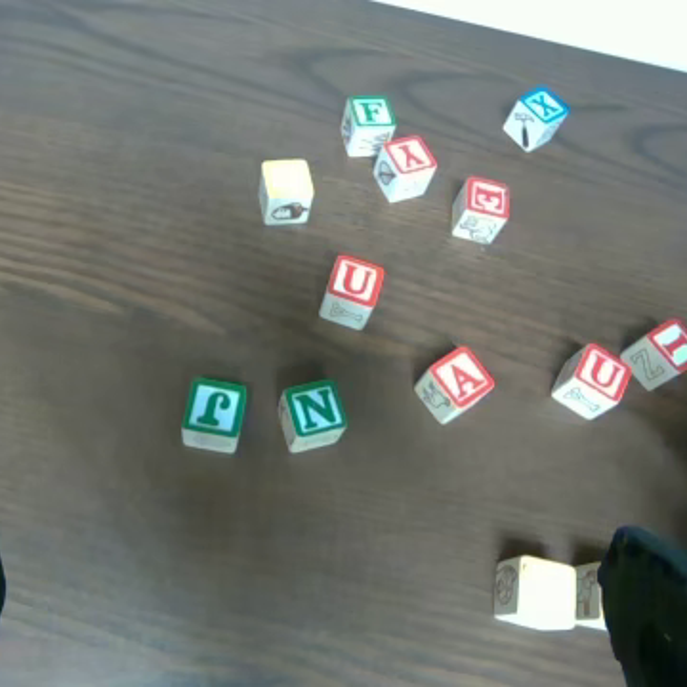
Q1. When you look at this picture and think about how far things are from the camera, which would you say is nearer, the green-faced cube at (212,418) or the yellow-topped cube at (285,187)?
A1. green-faced cube

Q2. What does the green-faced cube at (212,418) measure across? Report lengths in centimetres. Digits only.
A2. 2.9

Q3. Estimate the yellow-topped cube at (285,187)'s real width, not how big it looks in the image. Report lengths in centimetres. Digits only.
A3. 3.4

